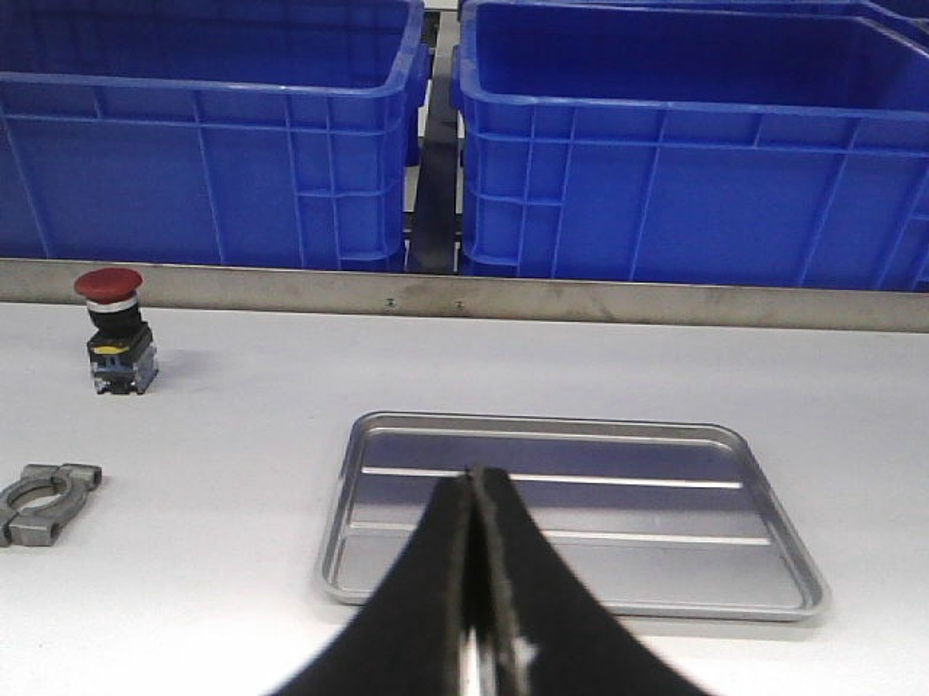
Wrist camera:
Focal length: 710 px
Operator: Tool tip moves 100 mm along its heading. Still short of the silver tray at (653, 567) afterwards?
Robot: Yep.
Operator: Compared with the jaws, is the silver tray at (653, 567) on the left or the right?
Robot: Right.
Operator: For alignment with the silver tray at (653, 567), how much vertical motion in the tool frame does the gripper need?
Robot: Down 161 mm.
